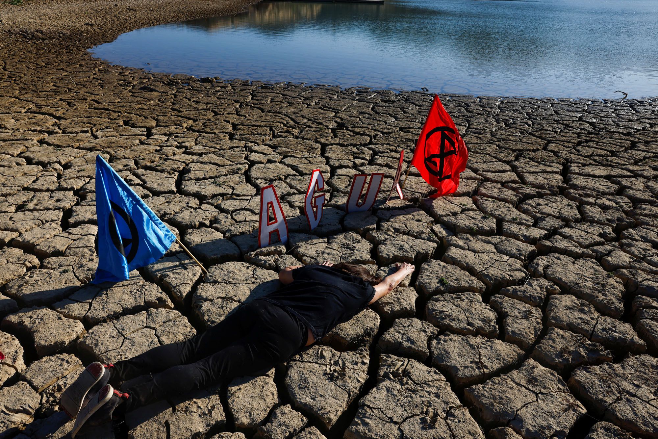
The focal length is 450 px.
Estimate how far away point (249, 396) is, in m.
2.146
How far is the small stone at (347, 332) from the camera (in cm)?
256.4
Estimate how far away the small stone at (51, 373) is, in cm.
222.3
